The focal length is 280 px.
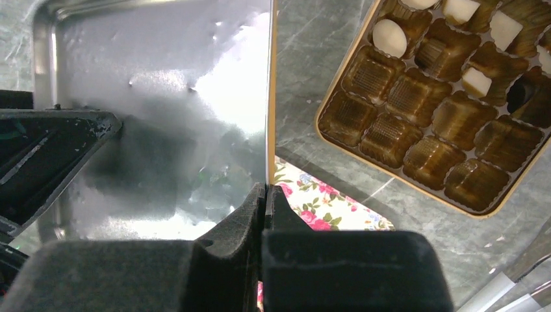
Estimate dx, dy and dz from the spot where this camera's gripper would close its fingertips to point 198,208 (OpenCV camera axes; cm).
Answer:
(-4.8, 1.7, 3.3)

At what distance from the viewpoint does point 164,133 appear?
18.1cm

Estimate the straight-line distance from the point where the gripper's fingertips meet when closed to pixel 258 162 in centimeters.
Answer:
2.4

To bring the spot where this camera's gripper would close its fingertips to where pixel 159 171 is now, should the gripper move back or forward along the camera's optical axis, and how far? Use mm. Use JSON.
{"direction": "forward", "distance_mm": 36}

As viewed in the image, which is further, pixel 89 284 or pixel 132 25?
pixel 132 25

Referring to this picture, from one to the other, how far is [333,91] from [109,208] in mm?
199

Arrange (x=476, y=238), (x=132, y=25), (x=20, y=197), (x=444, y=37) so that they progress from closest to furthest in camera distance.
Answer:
(x=20, y=197), (x=132, y=25), (x=444, y=37), (x=476, y=238)

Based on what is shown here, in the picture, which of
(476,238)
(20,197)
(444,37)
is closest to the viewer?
(20,197)

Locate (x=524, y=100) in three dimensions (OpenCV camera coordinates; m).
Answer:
(0.205, -0.045, 0.234)

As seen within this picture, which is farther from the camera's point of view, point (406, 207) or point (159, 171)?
point (406, 207)

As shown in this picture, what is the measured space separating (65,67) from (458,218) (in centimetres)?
39.3

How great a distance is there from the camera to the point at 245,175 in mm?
170

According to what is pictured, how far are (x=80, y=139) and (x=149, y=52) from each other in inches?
2.68

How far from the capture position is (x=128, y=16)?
0.604 ft

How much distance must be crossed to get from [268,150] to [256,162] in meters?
0.015

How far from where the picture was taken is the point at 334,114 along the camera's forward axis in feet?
0.951

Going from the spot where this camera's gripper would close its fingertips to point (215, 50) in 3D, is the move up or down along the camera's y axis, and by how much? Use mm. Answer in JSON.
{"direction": "up", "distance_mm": 80}

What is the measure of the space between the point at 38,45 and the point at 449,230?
41.5 cm

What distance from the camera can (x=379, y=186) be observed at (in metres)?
0.313

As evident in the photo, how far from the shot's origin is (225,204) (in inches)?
6.93

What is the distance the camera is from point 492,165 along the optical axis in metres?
0.247

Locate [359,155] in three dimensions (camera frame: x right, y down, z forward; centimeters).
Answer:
(7.2, 0.1, 25.6)

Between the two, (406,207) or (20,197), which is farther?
(406,207)

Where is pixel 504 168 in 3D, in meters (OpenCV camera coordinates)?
(0.195, 0.012, 0.243)

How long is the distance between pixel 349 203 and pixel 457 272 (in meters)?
0.150

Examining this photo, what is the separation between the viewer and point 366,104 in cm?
28.6

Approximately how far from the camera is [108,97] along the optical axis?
193 millimetres
